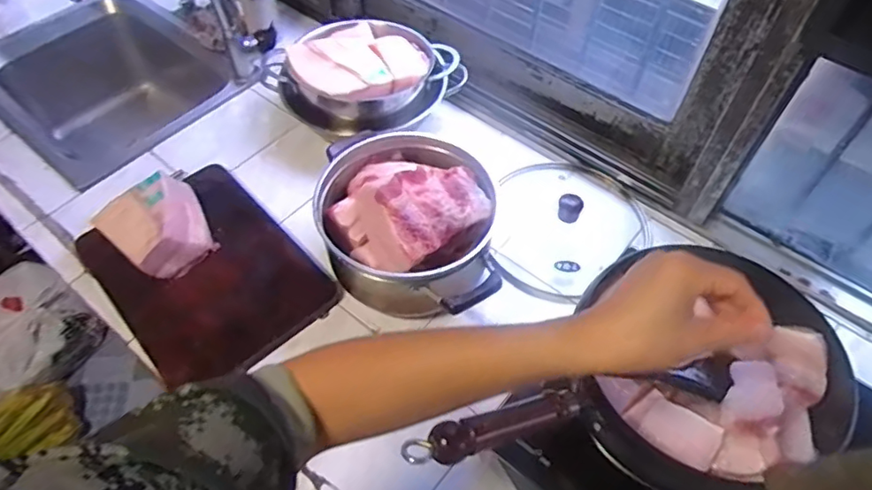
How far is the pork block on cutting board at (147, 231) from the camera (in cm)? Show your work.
Edges: (127, 189), (189, 269)
True size ≈ 14.4 cm
Apparent size = sqrt((189 - 127)^2 + (269 - 189)^2) = 101 px
Focal length ≈ 580 px
Distance = focal length * true size / apparent size = 580 * 14.4 / 101 = 82.7 cm
